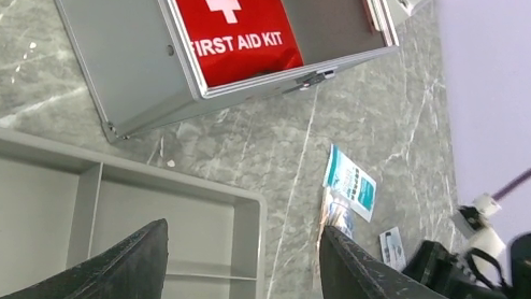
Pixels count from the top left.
How far ahead of your fingertips is the white cross seen at (221, 2), counting only the way the gripper faces?
Options: 6 centimetres | 58 centimetres | 12 centimetres | 27 centimetres
27 centimetres
What lateral correction lines the TCP up with the white cross seen at (221, 2)?
Options: left by 3 centimetres | right by 3 centimetres
left by 3 centimetres
